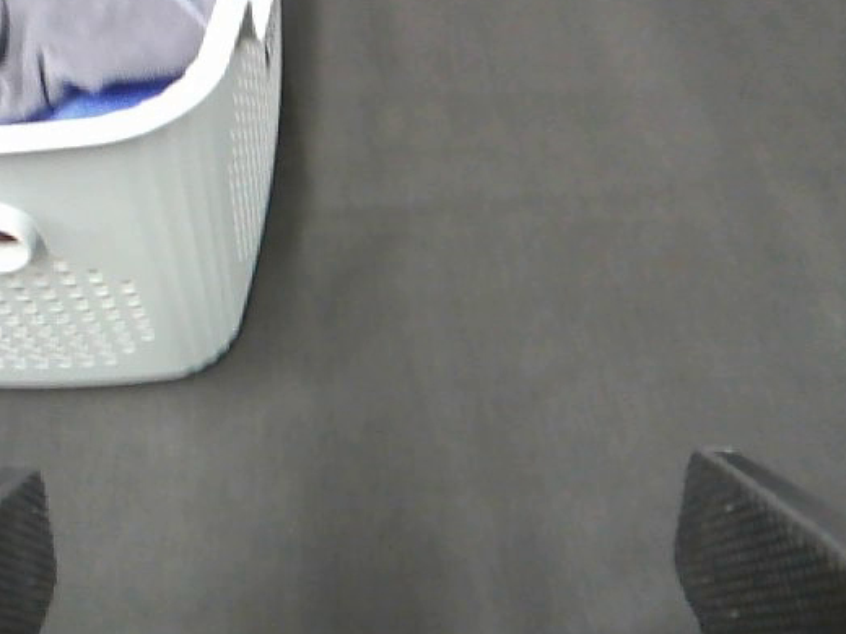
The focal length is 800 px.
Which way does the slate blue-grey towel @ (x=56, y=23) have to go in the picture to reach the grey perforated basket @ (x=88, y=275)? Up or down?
Down
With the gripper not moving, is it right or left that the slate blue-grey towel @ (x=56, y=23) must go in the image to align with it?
Right
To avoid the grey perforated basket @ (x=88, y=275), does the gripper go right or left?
Right
